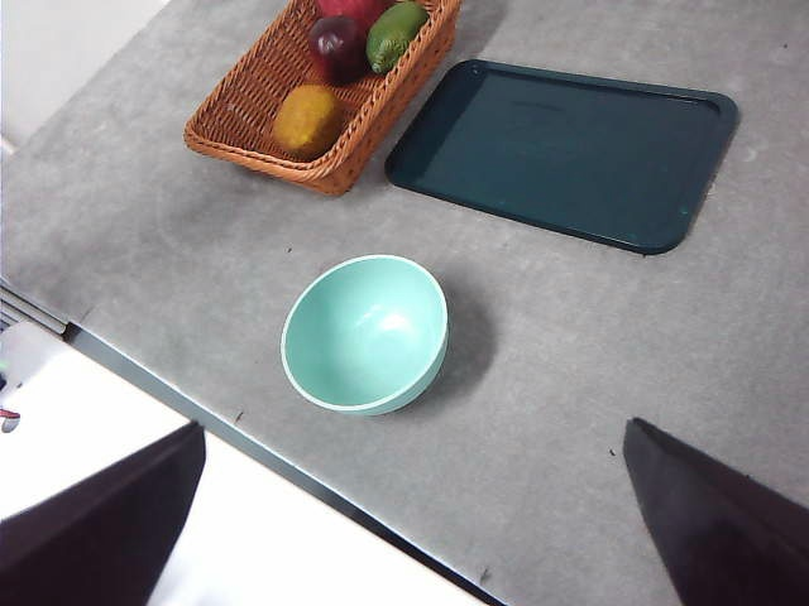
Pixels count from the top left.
Q: Determine whether the dark red-purple fruit near [338, 42] or the flat dark green rectangular plate is closer to the camera.
A: The flat dark green rectangular plate.
Q: What does the flat dark green rectangular plate measure lengthwise (cm)?
A: 27.1 cm.
Q: Please tell me the depth of the orange-brown fruit as seen from the camera. Answer in cm.
A: 52.1 cm.
Q: The green fruit near [395, 33] is how far from the camera (cm)?
A: 54.3 cm.
